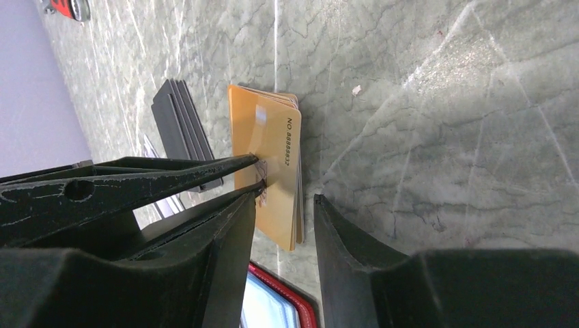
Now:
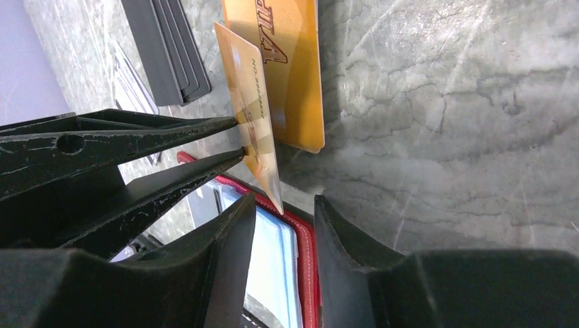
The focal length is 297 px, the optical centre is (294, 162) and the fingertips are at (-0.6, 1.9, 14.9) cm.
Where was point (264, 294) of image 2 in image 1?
out of view
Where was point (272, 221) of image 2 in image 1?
[276, 299]
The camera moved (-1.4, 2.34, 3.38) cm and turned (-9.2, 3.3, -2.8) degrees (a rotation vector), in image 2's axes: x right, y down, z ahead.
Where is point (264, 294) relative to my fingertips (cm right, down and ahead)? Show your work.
In image 1: out of view, so can't triangulate
Depth by eye ≈ 21.9 cm
Right of the camera = (x − centre x) × depth ÷ focal length = (264 − 294) × 21.9 ÷ 297 = -2.2 cm
Down from the camera = (y − centre y) × depth ÷ focal length = (294 − 162) × 21.9 ÷ 297 = 9.7 cm
Offset = (right, down, depth) − fingertips = (-2.2, 9.7, 21.9) − (-0.6, 1.9, 14.9) = (-1.6, 7.8, 7.0) cm
Is that point where the fingertips would close? no
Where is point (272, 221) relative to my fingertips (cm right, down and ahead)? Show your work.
In image 1: (276, 299)
Lens distortion: small
With the camera's turn undone = (276, 299) rotated by (9.2, -3.3, 2.8) degrees = (255, 244)
Shift in y = 244 − 221 = 23 px
Pixels from centre = 244 − 162 = 82 px
Depth = (focal length × move down − pixels from centre × move ahead) ÷ shift = (297 × 2.34 − 82 × 3.38) ÷ 23 = (694.98 − 277.16) ÷ 23 = 417.82 ÷ 23 = 18.2 cm
Right of the camera = (x − centre x) × depth ÷ focal length = (272 − 294) × 18.2 ÷ 297 = -1.3 cm
Down from the camera = (y − centre y) × depth ÷ focal length = (221 − 162) × 18.2 ÷ 297 = 3.6 cm
Offset = (right, down, depth) − fingertips = (-1.3, 3.6, 18.2) − (-0.6, 1.9, 14.9) = (-0.7, 1.7, 3.3) cm
Is that point where the fingertips would close? no
